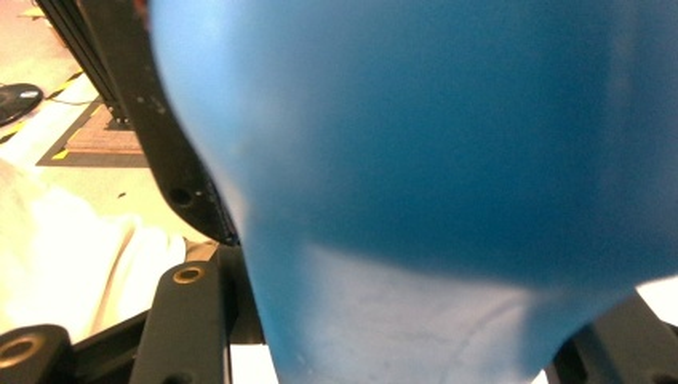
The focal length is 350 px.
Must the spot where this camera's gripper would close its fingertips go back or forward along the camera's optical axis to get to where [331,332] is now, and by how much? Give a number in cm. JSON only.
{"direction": "back", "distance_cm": 4.4}

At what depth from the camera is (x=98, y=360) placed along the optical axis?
0.220ft

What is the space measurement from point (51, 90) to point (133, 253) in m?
2.083

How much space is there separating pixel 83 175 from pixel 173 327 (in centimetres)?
166.0

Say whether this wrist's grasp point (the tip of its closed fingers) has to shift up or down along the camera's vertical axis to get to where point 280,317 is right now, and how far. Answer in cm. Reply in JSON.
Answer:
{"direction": "down", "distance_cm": 2.0}

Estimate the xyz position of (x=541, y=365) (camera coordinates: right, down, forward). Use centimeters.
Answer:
(4.3, 3.7, 7.3)

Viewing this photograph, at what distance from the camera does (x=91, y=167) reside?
4.637 ft

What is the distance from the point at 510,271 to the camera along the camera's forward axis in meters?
0.054

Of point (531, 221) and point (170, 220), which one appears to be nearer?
point (531, 221)

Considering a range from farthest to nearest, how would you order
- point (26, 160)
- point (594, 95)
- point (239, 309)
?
point (26, 160)
point (239, 309)
point (594, 95)

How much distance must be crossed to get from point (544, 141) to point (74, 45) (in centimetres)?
165.1

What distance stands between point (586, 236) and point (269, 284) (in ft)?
0.171

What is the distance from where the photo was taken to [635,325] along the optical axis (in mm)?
61

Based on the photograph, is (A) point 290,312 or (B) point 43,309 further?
(B) point 43,309

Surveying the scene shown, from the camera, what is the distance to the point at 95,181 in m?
1.355

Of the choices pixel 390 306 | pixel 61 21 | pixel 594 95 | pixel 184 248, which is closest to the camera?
pixel 594 95

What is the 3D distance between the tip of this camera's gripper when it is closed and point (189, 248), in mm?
365

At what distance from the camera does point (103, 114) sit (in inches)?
65.18

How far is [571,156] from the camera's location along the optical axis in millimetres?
43

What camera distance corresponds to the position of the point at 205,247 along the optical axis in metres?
0.435

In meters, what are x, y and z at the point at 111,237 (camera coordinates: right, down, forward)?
(-0.239, 0.049, 0.362)

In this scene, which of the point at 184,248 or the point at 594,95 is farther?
the point at 184,248

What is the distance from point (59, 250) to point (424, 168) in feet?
1.300

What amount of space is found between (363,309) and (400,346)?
0.50 inches

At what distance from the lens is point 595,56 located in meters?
0.038

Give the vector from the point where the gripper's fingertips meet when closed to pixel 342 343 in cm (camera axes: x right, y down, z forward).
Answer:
(-0.8, 2.4, -4.3)

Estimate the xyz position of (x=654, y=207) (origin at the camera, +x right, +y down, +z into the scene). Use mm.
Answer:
(41, 2, 44)
